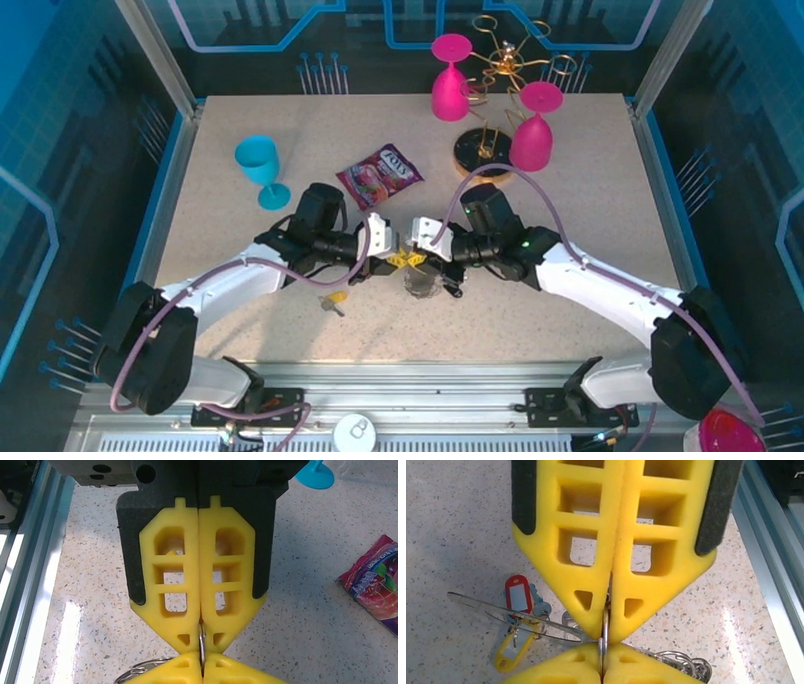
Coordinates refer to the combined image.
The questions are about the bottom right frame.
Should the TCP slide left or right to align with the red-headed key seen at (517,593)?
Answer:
From what I can see, left.
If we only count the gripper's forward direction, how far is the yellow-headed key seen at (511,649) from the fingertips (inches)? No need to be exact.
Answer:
Around 4 inches forward.
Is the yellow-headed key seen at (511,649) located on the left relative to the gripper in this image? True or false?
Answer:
true
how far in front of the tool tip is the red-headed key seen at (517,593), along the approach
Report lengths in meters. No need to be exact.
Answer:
Estimated 0.15 meters.
